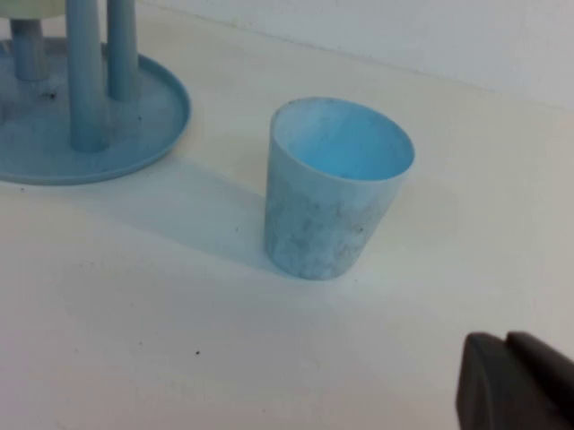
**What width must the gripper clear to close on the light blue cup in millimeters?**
Around 69 mm.

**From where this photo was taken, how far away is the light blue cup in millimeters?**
Around 332 mm.

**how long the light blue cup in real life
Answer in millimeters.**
Around 104 mm.

